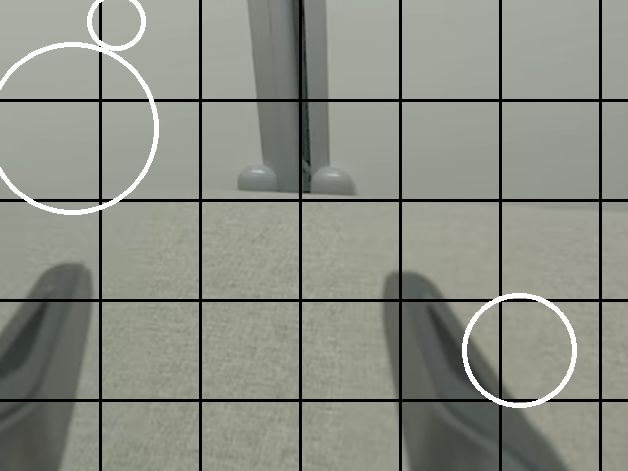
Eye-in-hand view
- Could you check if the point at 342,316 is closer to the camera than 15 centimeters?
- Nope
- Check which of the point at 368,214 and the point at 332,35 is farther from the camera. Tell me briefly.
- the point at 332,35
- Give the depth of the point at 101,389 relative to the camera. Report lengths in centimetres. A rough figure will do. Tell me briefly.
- Maybe 25 centimeters.
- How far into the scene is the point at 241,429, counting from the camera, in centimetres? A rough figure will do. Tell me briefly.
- Around 23 centimeters.
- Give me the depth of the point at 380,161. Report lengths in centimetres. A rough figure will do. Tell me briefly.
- Around 68 centimeters.
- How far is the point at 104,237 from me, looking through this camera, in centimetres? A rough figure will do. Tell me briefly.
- Around 35 centimeters.
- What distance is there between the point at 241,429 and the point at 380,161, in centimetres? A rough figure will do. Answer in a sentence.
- I get 47 centimeters.
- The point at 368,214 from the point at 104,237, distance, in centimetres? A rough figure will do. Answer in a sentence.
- It comes to 13 centimeters.
